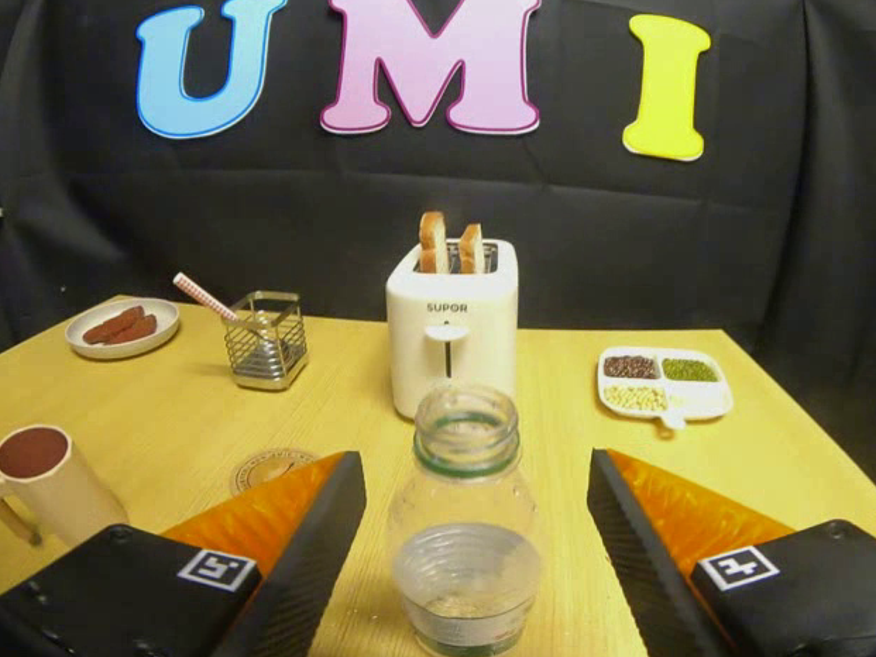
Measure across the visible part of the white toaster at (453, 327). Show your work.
Real size ≈ 11.8 cm
Endpoints: (389, 332), (517, 324)
Size in pixels = √((517 - 389)² + (332 - 324)²) = 128 px
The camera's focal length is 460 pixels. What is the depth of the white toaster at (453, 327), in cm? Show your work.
Distance from the camera = focal length · real size / size in pixels = 460 · 11.8 / 128 = 42.4 cm
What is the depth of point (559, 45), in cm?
66.6
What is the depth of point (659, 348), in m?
0.555
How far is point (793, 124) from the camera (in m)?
0.713
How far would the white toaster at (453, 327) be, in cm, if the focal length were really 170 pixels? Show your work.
Distance from the camera = focal length · real size / size in pixels = 170 · 11.8 / 128 = 15.7 cm
